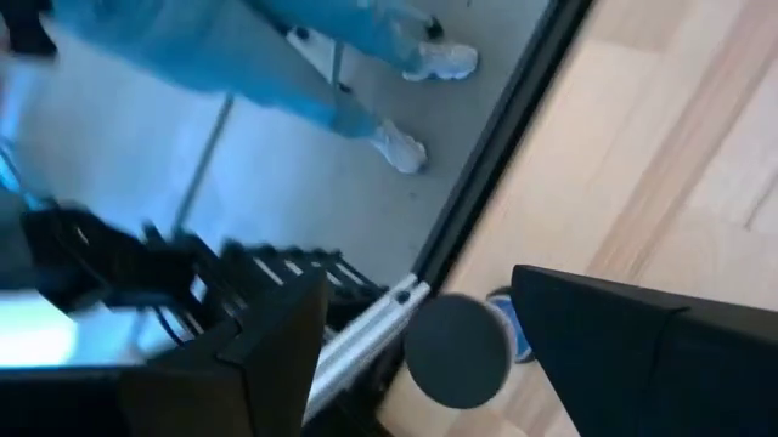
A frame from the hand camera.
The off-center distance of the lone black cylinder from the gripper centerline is 1.8 cm to the right.
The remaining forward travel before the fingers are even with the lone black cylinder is 3.4 cm.
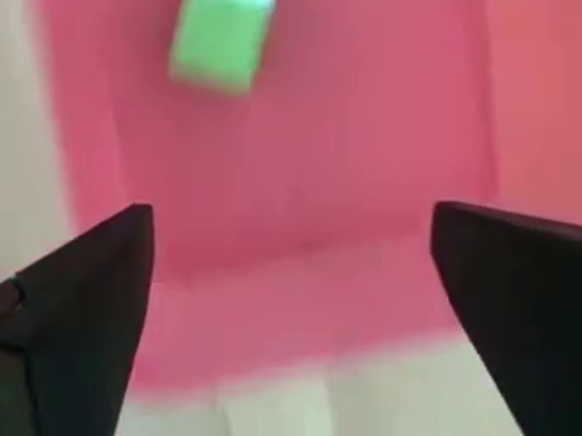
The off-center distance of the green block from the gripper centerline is 2.0 cm to the left.
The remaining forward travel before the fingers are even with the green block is 10.7 cm.
